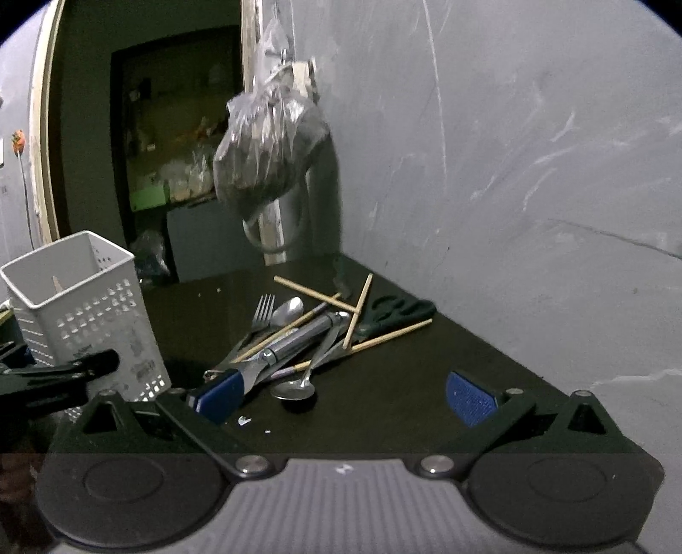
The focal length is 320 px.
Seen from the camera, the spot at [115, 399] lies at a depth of 7 cm.
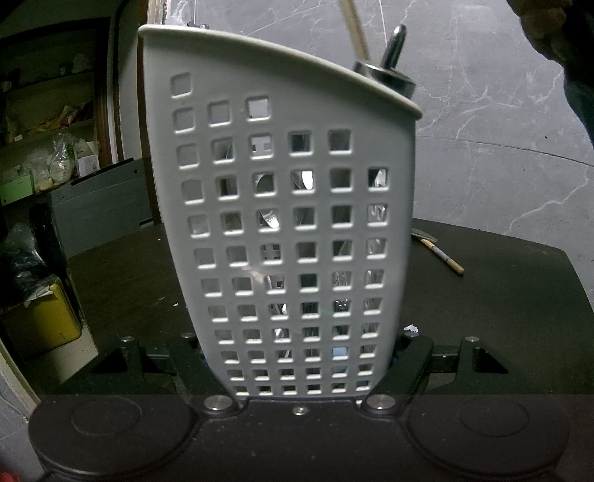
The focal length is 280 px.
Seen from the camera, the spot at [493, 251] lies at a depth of 31 cm.
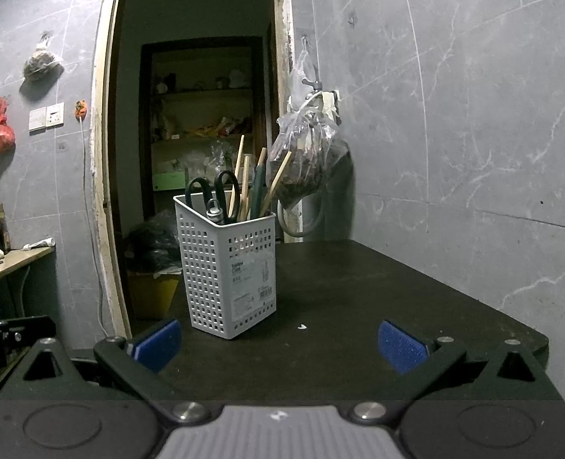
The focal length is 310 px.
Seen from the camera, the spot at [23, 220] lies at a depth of 95 cm.
